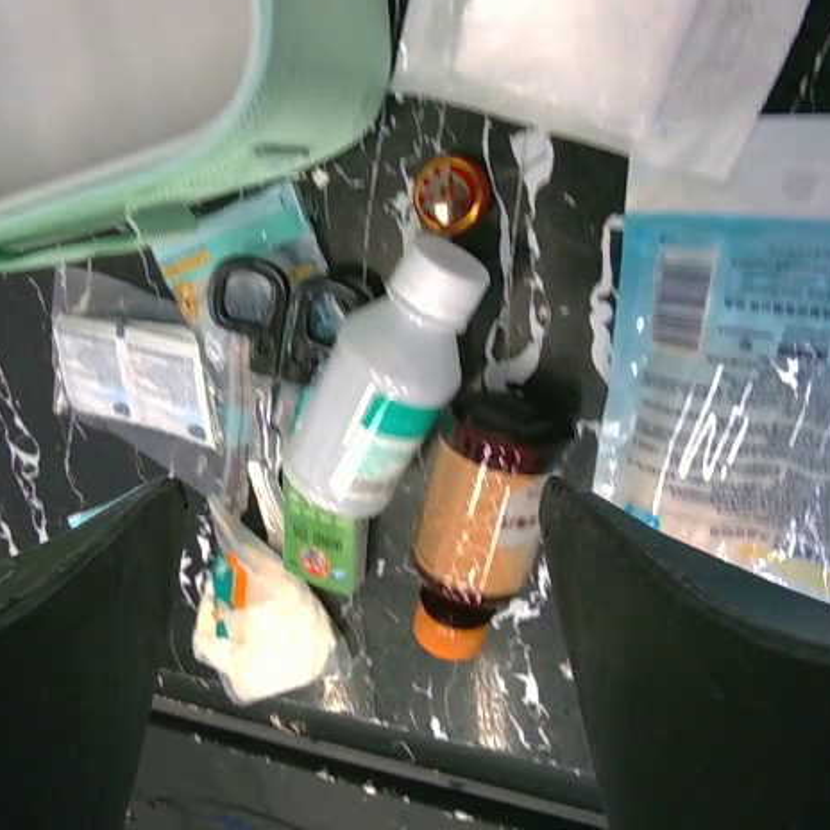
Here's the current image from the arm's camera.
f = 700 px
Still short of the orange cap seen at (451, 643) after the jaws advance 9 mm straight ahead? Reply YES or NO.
YES.
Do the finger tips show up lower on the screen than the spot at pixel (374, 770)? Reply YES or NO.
NO.
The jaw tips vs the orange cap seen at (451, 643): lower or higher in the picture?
Higher.
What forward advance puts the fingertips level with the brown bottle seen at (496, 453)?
49 mm.
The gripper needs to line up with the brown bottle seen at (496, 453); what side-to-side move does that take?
Right 40 mm.
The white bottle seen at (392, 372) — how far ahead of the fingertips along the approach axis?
74 mm.
